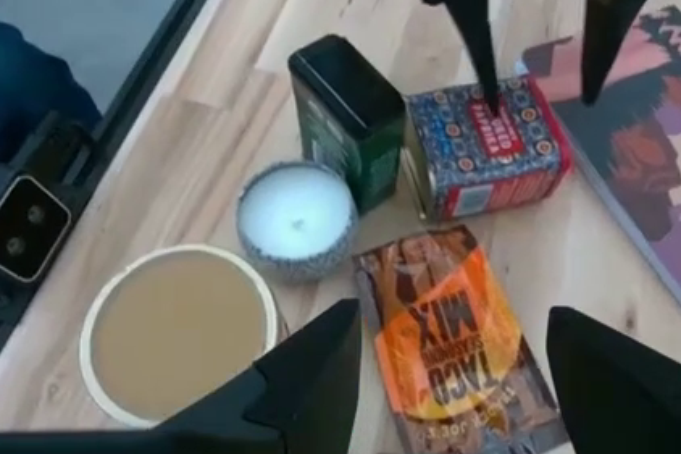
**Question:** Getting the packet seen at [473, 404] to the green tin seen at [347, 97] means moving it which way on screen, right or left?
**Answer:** left

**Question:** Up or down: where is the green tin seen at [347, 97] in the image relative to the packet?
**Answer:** up

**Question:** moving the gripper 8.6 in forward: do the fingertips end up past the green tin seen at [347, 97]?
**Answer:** yep

